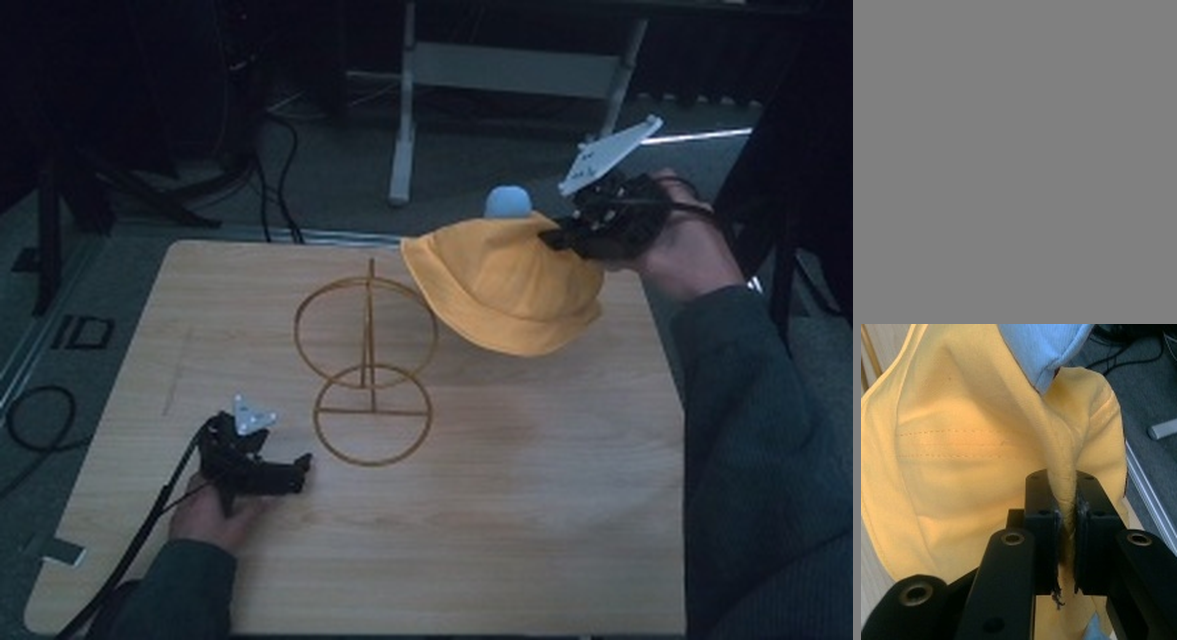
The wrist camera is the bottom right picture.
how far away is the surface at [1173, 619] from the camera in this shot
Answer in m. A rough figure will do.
Somewhere near 0.05 m.
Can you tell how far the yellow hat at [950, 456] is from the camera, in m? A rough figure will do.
0.15 m from the camera.
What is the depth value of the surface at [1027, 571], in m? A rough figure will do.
About 0.06 m.
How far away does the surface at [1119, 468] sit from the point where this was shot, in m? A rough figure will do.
Roughly 0.14 m from the viewpoint.
